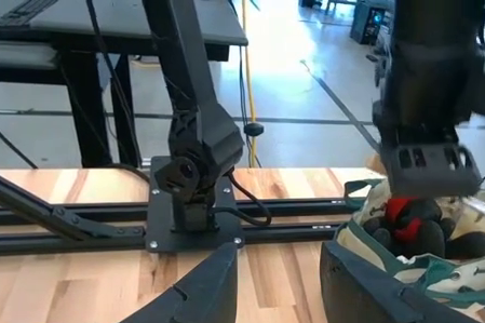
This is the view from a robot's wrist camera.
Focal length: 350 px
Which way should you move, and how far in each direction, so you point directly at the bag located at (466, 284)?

Adjust 7.4 in right and 5.2 in down.

